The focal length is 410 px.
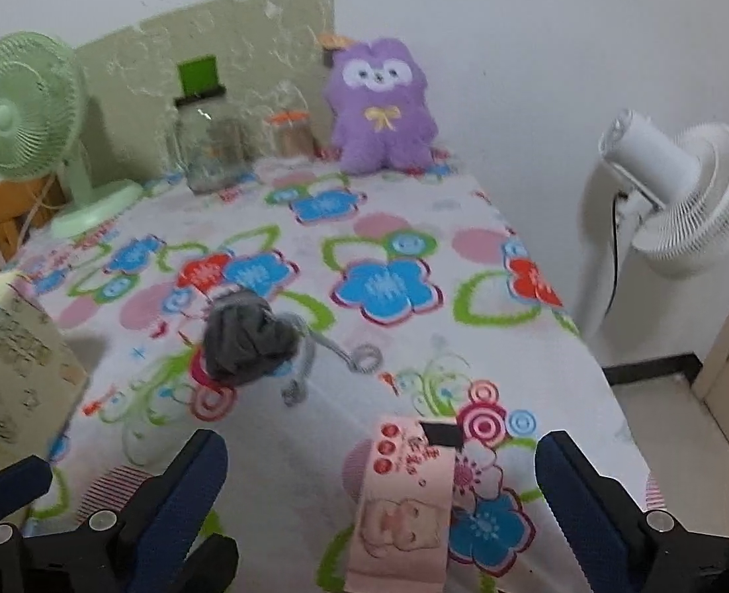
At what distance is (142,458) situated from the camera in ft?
0.636

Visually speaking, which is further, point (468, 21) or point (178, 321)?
point (468, 21)

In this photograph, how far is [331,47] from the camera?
20.69 inches

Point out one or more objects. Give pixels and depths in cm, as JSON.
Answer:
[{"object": "grey drawstring pouch", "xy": [248, 343], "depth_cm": 22.8}, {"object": "pink tissue pack", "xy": [403, 518], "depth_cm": 15.3}, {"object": "white standing fan", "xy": [675, 192], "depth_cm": 47.8}]

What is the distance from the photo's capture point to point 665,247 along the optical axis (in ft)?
1.609

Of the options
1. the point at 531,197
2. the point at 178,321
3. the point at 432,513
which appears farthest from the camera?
the point at 531,197

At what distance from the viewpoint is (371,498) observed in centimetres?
16.3

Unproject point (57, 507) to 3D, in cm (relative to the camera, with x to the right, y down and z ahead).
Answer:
(-18.1, 11.8, 16.2)

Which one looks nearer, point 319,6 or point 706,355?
point 319,6

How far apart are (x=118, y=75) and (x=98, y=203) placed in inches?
9.10

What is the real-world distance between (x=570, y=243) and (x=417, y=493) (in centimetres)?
74.3

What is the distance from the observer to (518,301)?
28.0 cm

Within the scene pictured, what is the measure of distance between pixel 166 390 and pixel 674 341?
1.296 m

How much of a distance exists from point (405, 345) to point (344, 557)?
5.36 inches

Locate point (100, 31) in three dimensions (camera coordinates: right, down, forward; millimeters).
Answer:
(-447, -455, 471)

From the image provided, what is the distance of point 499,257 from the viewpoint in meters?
0.329

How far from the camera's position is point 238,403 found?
0.224 meters

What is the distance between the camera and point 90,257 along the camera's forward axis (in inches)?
16.38
